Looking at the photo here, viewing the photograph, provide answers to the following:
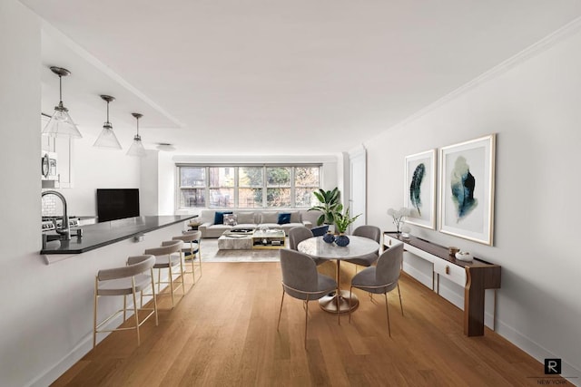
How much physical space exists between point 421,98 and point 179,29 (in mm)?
2617

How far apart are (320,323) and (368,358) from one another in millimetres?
620

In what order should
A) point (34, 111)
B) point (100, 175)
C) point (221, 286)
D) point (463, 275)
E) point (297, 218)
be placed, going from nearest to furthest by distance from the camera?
point (34, 111) < point (463, 275) < point (221, 286) < point (100, 175) < point (297, 218)

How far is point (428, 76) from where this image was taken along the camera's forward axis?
7.80ft

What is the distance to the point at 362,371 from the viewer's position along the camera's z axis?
1.88 meters

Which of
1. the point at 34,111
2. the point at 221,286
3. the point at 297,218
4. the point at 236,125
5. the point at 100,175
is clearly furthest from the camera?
the point at 297,218

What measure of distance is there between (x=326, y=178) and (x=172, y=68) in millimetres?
6184

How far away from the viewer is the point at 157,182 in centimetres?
675

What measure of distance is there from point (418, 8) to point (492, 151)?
1.57m

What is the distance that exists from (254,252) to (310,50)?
4.40m

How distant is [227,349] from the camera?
2.14 m

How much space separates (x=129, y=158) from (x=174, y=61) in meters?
5.19

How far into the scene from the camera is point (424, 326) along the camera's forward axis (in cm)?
246

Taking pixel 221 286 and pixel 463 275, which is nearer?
pixel 463 275

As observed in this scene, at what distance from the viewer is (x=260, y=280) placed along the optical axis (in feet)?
12.4

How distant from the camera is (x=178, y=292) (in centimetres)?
332

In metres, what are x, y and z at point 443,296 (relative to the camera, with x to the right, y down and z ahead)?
(1.89, 1.28, 3.07)

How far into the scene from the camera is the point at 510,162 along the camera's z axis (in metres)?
2.18

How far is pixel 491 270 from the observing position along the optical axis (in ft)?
7.38

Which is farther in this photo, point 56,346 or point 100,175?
point 100,175

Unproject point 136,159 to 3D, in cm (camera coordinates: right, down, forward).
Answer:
(-405, -91, 654)

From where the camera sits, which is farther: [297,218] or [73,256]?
[297,218]

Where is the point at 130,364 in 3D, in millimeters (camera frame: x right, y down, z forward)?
(-1270, 1360, 1968)
